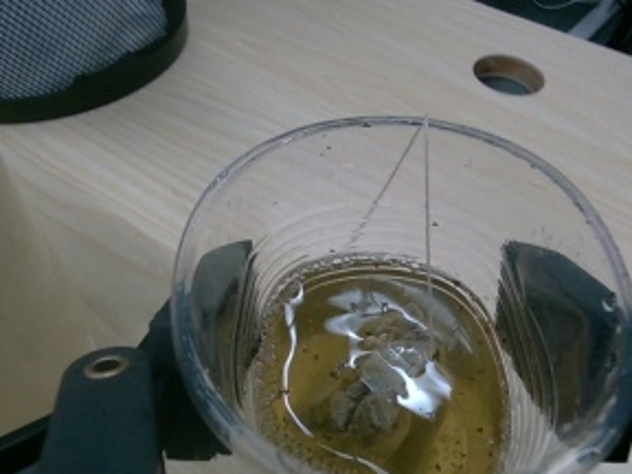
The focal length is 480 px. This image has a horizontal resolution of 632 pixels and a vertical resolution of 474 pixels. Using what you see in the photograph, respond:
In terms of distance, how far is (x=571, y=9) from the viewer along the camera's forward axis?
1.628m

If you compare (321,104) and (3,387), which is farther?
(321,104)

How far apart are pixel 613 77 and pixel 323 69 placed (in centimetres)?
20.4

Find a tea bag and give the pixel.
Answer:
(376, 380)

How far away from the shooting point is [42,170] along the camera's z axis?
25.7 centimetres

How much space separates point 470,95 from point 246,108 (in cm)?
14.5

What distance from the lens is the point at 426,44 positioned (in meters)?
0.346

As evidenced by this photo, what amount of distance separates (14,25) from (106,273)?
0.461ft

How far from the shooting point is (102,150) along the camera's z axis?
0.268 meters

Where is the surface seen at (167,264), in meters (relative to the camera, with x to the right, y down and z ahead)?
(-0.068, 0.013, 0.222)

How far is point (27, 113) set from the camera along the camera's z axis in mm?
276

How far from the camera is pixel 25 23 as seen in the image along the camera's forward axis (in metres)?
0.249

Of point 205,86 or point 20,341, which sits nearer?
point 20,341

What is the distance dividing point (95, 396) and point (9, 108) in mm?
271

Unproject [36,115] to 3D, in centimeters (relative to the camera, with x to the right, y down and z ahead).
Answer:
(-15.9, -6.9, 27.8)

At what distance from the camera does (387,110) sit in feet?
0.973

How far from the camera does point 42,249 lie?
122 mm

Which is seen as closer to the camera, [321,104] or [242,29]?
[321,104]

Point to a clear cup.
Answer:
(398, 310)
